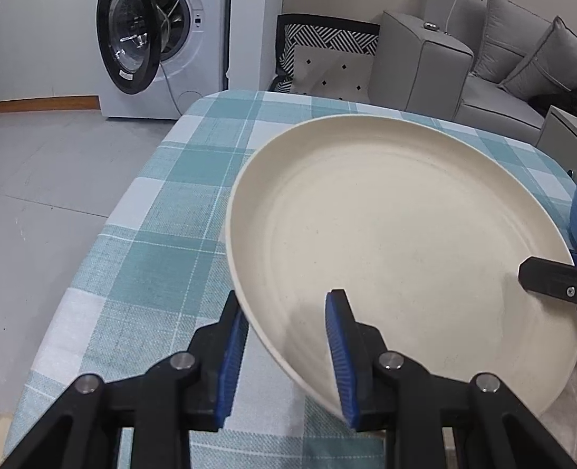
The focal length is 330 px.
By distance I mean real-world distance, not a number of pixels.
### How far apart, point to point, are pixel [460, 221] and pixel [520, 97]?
Approximately 143 centimetres.

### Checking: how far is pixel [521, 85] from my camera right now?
That's 104 centimetres.

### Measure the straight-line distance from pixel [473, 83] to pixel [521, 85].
That's roughly 26 centimetres.

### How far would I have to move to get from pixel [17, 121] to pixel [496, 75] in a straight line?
Around 258 centimetres, point to point.

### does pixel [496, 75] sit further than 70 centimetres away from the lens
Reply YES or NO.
YES

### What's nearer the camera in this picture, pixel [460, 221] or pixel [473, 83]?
Pixel [460, 221] is closer.

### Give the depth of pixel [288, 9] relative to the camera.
That's 139 centimetres.

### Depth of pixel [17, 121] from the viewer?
The depth is 131 centimetres.

